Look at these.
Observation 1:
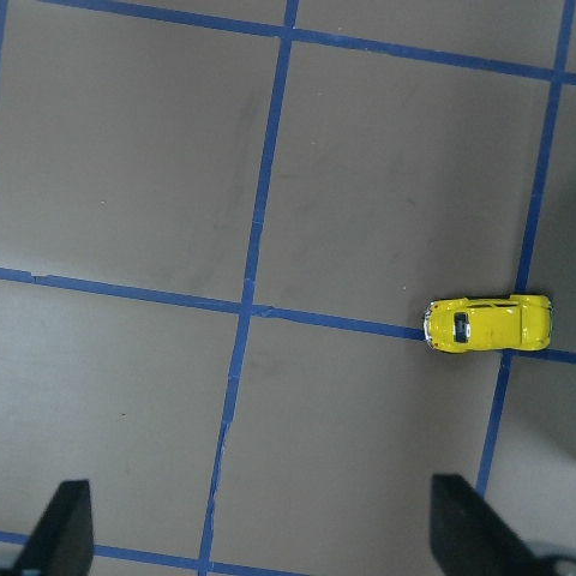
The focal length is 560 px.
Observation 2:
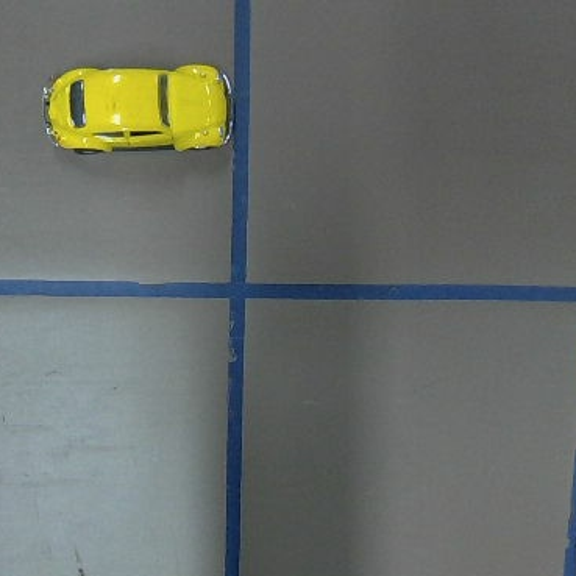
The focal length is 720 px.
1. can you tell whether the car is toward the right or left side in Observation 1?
right
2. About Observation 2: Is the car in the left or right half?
left
